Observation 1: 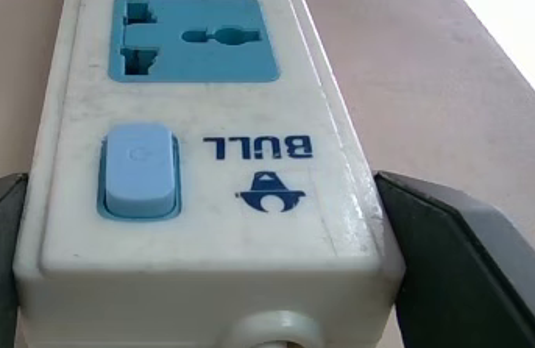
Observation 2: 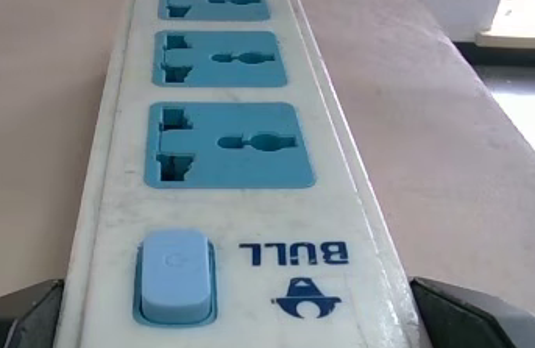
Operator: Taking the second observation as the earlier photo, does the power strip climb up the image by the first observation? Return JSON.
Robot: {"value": "yes"}
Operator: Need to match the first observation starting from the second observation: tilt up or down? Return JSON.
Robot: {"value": "down"}
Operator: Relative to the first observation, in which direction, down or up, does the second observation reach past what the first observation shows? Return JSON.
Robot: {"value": "up"}
